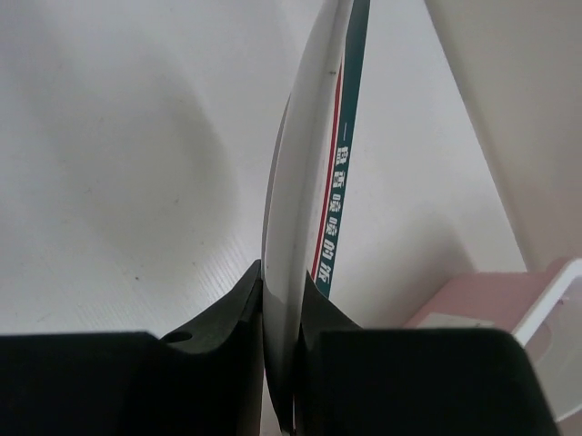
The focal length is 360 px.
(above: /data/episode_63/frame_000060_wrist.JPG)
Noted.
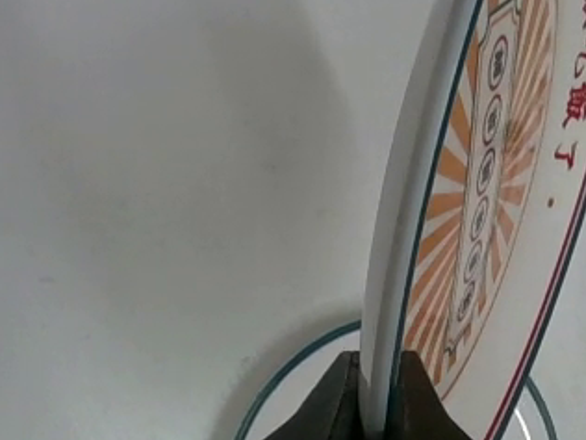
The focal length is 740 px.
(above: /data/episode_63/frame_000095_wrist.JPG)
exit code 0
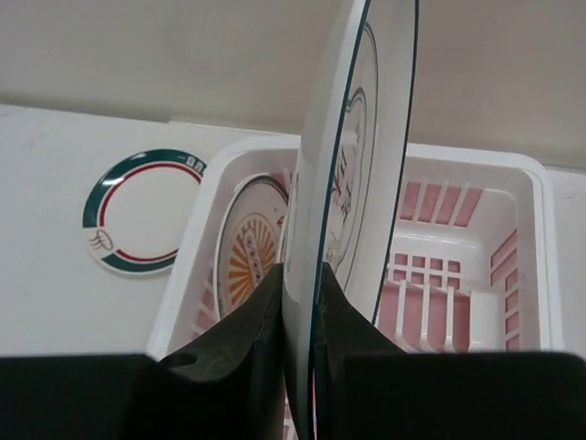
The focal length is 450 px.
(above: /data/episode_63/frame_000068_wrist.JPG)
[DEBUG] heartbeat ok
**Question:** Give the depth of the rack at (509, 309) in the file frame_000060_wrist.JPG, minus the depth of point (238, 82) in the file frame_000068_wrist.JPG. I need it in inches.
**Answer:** -8.7 inches

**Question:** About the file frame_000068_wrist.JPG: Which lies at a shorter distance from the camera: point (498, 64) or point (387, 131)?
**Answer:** point (387, 131)

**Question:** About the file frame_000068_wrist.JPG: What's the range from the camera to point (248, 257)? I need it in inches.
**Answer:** roughly 16.4 inches

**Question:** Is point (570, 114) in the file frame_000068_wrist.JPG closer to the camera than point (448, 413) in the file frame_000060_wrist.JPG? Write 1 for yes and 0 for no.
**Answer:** 0

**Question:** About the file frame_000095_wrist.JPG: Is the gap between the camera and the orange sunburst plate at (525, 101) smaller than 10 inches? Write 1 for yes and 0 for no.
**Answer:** 1

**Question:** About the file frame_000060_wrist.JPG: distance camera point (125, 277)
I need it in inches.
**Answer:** roughly 11.7 inches

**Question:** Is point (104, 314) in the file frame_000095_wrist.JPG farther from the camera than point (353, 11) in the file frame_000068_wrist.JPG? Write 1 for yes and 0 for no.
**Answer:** 1

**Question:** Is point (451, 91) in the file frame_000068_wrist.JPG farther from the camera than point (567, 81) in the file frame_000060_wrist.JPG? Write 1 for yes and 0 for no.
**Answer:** 1

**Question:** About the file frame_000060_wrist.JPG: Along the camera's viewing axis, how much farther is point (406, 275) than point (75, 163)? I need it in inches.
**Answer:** roughly 6.3 inches

